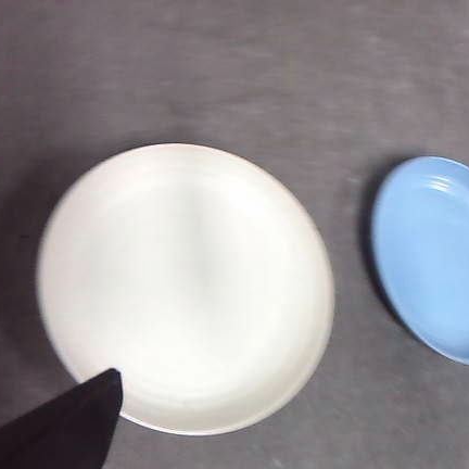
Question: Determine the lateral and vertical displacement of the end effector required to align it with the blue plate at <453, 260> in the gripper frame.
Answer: Right by 0.144 metres, then down by 0.099 metres.

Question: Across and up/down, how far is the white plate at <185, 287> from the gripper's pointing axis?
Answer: Left by 0.089 metres, then down by 0.071 metres.

